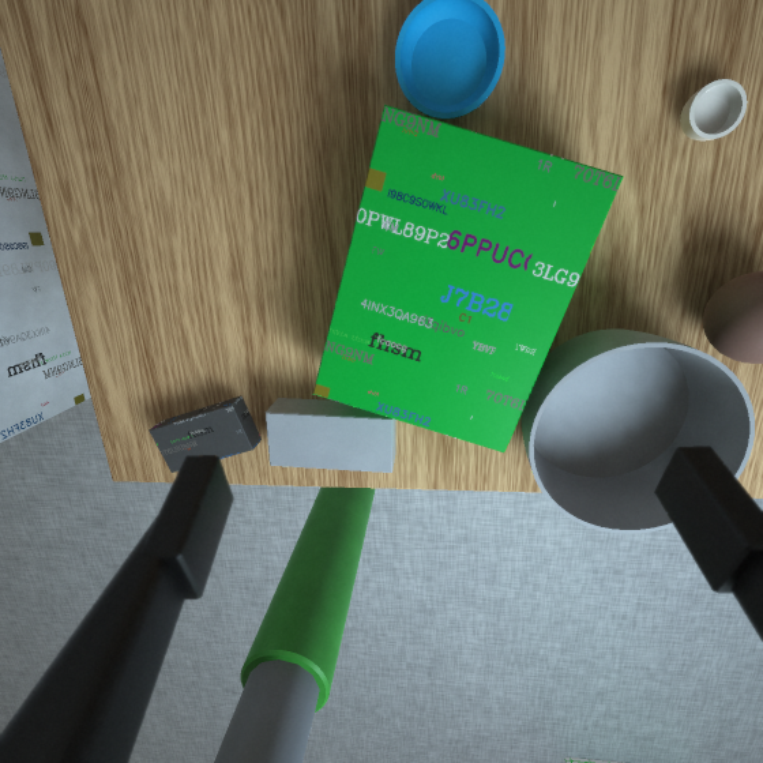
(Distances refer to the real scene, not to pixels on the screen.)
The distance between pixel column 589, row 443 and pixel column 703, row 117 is 22.1 cm.
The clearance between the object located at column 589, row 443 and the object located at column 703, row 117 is 11.6 cm.
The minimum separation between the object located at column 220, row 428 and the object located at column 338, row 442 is 1.7 cm.
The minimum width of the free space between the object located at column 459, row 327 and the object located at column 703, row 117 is 5.6 cm.
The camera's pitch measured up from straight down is 20 degrees.
